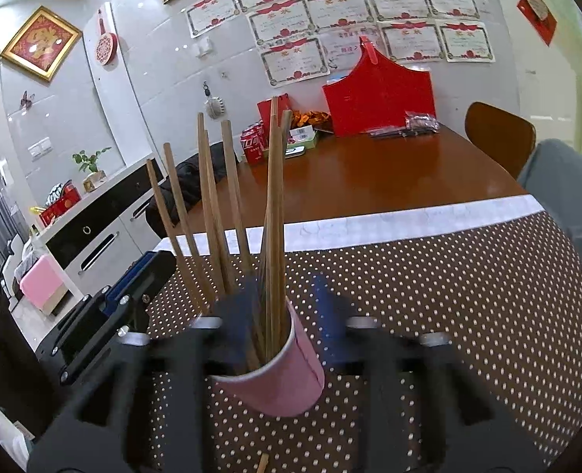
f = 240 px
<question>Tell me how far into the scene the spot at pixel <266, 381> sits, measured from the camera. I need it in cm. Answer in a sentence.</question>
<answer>The depth of the spot at pixel <266, 381> is 12.9 centimeters.</answer>
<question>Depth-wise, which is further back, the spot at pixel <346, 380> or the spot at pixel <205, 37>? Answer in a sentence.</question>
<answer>Of the spot at pixel <346, 380> and the spot at pixel <205, 37>, the more distant from the viewpoint is the spot at pixel <205, 37>.</answer>
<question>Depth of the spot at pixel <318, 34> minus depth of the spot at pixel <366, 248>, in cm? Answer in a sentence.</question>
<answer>The extra depth of the spot at pixel <318, 34> over the spot at pixel <366, 248> is 41.8 centimeters.</answer>
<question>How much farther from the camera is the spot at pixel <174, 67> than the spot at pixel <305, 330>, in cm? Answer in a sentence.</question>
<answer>The extra depth of the spot at pixel <174, 67> over the spot at pixel <305, 330> is 67.2 centimeters.</answer>
